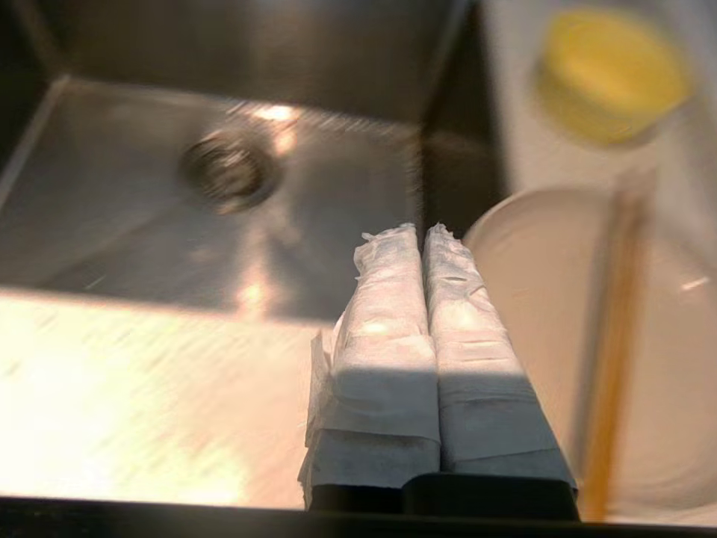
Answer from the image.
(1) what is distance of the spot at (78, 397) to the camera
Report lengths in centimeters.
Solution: Somewhere near 23.6 centimeters.
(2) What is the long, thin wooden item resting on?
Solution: The round, pale plate
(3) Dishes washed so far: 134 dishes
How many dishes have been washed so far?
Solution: 134 dishes
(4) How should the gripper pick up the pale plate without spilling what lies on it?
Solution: Grip the rim and keep it level
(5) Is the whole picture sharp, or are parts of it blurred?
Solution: Much of the scene is blurred, while the gripper fingers look fairly clear.
